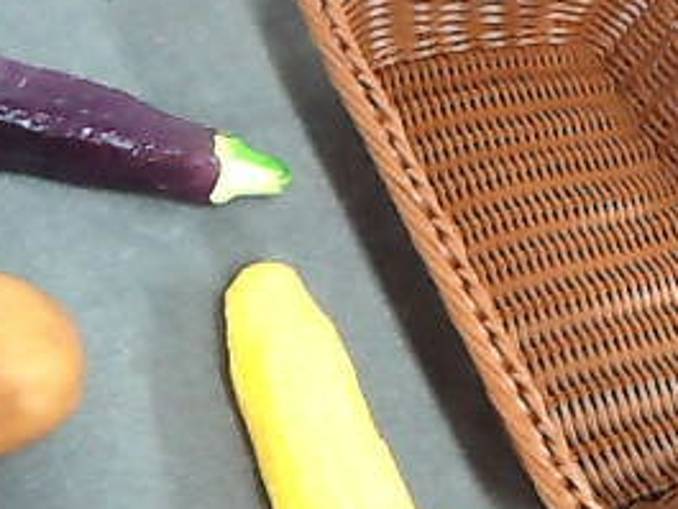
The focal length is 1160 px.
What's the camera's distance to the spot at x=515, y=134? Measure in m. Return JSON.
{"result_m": 0.522}
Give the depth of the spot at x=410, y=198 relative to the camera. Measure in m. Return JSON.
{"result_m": 0.418}
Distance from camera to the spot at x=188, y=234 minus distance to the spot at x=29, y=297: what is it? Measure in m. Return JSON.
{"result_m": 0.085}
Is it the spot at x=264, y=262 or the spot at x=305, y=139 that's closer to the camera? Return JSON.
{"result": "spot at x=264, y=262"}
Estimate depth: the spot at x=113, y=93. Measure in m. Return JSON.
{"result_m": 0.458}
